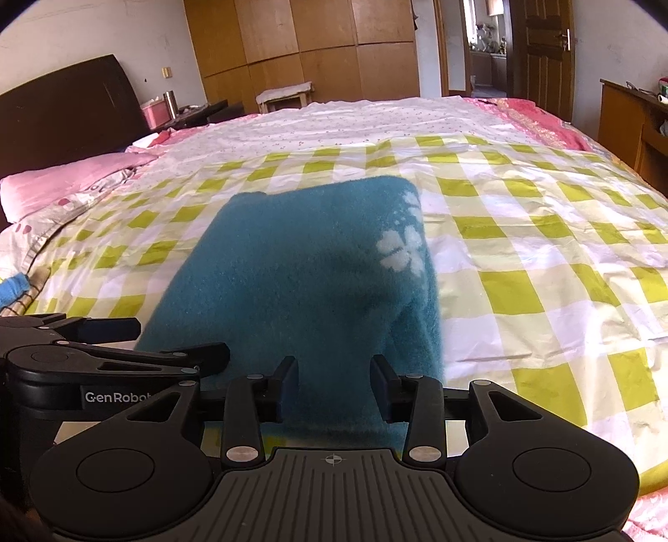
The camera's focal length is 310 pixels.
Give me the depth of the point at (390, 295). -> ~19.7 centimeters.
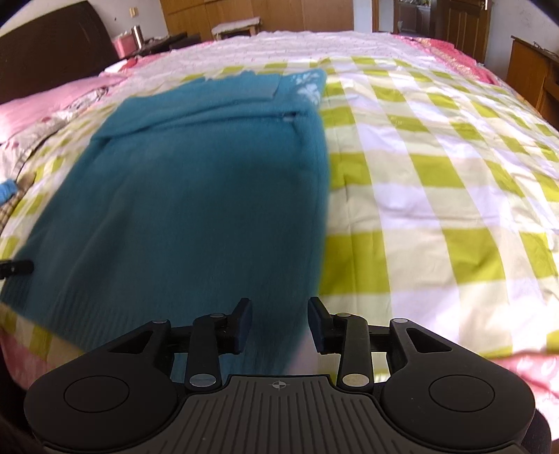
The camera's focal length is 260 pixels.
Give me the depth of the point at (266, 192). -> ~23.7 centimeters.
